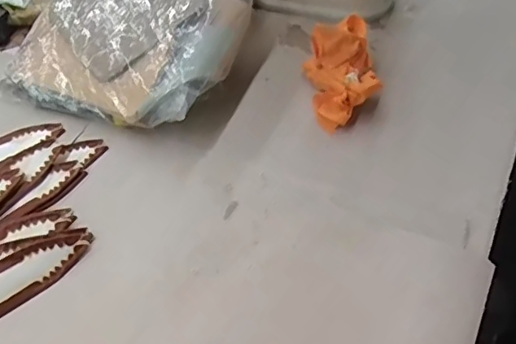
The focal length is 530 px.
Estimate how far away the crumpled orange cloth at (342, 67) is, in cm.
48.5
